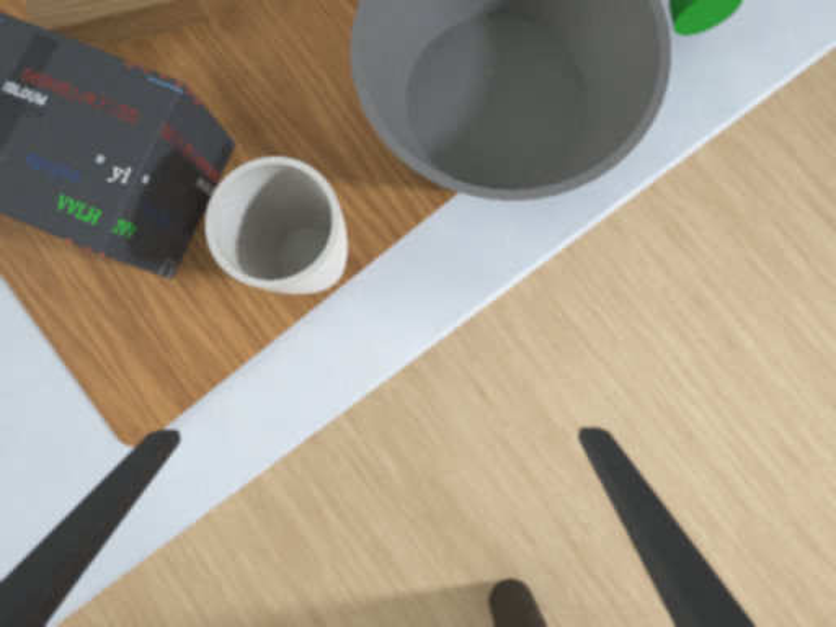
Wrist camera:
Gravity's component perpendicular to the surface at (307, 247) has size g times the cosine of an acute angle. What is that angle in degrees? 0 degrees
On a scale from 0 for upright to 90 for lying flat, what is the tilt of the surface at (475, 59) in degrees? 90 degrees
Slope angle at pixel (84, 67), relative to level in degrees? 0 degrees
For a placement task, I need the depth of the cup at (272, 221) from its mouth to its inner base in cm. 6 cm
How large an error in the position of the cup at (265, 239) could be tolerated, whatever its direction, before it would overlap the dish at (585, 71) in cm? 3 cm
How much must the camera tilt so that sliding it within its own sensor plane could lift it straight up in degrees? 83 degrees
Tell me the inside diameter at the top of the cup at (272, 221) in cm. 5 cm
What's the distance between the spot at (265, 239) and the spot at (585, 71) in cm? 19 cm
